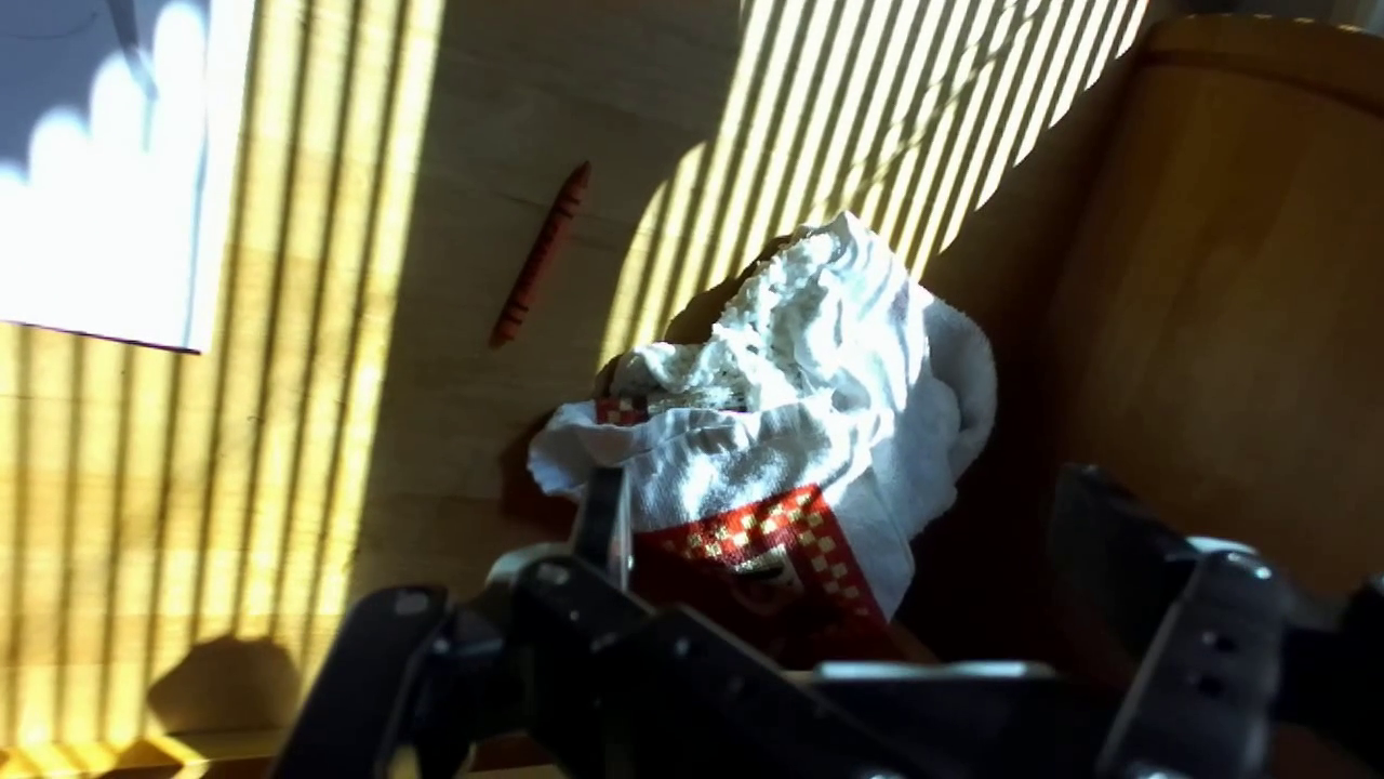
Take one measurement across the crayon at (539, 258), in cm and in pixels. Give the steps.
Physical size ≈ 9.2 cm
Opposite edges: (497, 347), (587, 161)
Size in the image = √((587 - 497)² + (347 - 161)²) = 207 px
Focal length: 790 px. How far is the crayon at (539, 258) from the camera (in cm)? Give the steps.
Depth = focal length × physical size / size in the image = 790 × 9.2 / 207 = 35.1 cm
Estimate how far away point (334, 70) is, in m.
0.300
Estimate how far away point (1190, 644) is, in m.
0.092
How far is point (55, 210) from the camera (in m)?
0.280
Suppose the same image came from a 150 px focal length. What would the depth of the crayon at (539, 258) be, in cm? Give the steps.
Depth = focal length × physical size / size in the image = 150 × 9.2 / 207 = 6.7 cm
